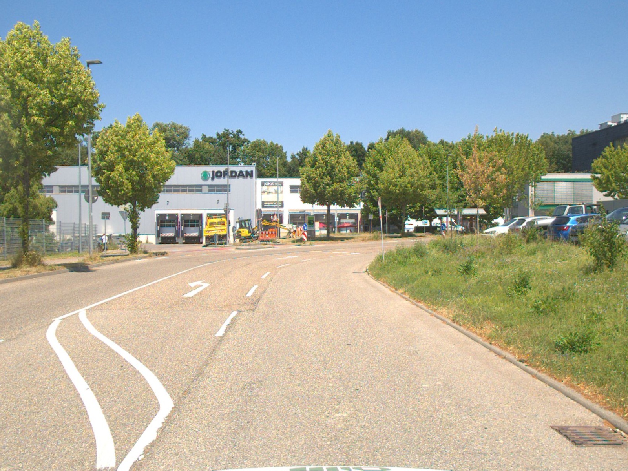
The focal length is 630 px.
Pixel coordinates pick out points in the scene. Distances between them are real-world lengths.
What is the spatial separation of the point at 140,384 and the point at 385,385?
2459mm

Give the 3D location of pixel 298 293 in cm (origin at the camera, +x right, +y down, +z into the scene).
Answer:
(-40, 138, 1591)

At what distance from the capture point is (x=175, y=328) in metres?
9.90

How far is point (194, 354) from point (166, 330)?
6.58ft

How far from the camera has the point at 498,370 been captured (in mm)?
7202

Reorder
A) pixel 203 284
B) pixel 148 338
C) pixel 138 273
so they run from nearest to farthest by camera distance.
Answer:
pixel 148 338, pixel 203 284, pixel 138 273

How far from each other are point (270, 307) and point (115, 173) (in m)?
23.1

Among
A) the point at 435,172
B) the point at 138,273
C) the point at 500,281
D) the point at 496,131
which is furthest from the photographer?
the point at 435,172

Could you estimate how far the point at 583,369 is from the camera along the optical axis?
264 inches

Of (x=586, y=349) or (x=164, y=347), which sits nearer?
(x=586, y=349)

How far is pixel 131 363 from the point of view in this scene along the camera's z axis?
7313mm

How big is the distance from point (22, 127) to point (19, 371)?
14179 mm

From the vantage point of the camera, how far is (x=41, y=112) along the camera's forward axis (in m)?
19.2

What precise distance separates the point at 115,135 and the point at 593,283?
2918cm

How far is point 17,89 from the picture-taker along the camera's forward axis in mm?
19311

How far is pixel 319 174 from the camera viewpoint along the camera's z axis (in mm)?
62081

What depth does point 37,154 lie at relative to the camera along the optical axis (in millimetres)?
19763

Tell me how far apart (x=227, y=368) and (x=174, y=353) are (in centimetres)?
113

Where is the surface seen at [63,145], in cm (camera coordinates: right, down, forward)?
(-901, -307, 2270)

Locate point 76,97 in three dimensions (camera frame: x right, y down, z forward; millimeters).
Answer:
(-7545, -4183, 20034)

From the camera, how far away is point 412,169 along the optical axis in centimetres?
6165

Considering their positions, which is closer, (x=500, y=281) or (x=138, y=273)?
(x=500, y=281)
